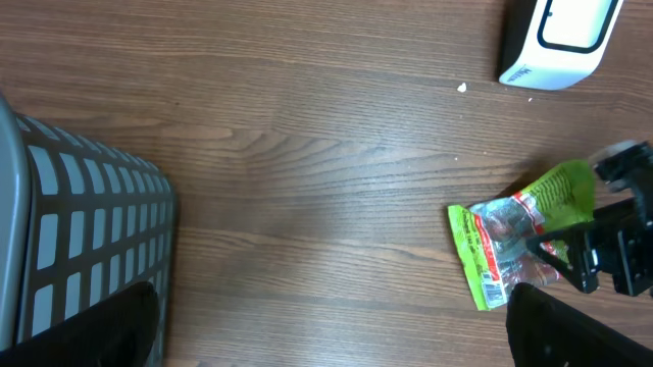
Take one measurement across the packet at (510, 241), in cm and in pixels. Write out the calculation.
Real size ~ 16.0 cm
Opposite edges: (462, 260), (591, 211)
Size in the image = sqrt((591 - 462)**2 + (260 - 211)**2) = 138 px
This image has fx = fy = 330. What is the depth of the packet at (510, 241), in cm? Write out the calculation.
Distance = focal length * real size / size in the image = 330 * 16.0 / 138 = 38.3 cm
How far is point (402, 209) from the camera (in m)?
0.411
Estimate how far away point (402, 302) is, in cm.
41.2
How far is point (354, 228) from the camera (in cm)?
40.9
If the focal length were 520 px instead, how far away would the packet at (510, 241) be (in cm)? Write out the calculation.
Distance = focal length * real size / size in the image = 520 * 16.0 / 138 = 60.3 cm
